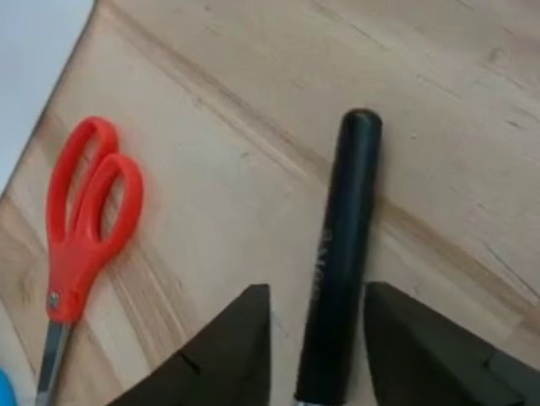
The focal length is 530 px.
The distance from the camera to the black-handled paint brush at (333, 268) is 5 in.
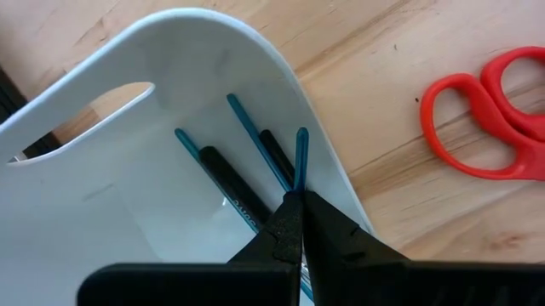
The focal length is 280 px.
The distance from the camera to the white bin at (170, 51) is 5 in.
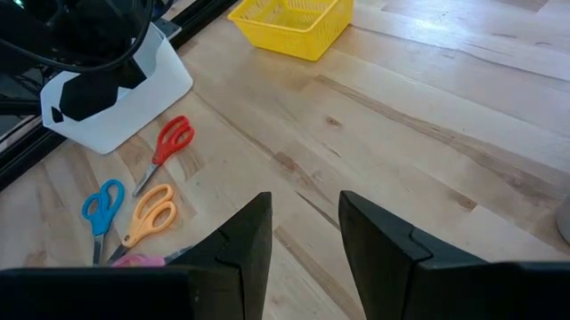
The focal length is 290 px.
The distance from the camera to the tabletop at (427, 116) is 11 in.
